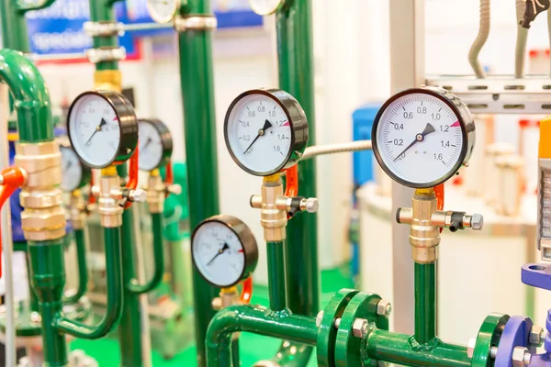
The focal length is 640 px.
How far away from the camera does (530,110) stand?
3.32 feet

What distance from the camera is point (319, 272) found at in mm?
1395

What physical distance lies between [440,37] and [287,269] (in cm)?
210

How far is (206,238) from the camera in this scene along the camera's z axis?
1227 millimetres

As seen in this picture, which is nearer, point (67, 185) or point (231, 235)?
point (231, 235)

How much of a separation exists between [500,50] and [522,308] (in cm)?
151

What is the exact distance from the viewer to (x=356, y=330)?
3.12 ft

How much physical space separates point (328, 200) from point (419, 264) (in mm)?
2783

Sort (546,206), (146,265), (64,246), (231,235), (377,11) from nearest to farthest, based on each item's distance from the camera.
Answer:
1. (546,206)
2. (231,235)
3. (64,246)
4. (146,265)
5. (377,11)

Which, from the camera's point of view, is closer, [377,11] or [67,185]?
[67,185]

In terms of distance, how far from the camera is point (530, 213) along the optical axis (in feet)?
6.24

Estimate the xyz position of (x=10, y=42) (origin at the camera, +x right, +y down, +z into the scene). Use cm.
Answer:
(-64, -34, 155)

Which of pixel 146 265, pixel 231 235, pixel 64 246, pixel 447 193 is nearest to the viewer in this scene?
pixel 231 235

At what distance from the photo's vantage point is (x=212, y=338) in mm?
1119

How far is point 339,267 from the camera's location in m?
3.77

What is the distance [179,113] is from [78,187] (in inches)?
78.0

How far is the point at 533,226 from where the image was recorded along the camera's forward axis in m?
1.80

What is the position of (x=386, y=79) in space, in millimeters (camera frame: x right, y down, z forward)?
(612, -577, 3547)

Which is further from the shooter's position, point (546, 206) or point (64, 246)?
point (64, 246)

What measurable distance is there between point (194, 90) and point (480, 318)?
110 centimetres

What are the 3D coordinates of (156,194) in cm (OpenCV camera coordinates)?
(-28, 3, 153)

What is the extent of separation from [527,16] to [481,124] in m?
1.19

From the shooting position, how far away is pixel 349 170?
3.70m
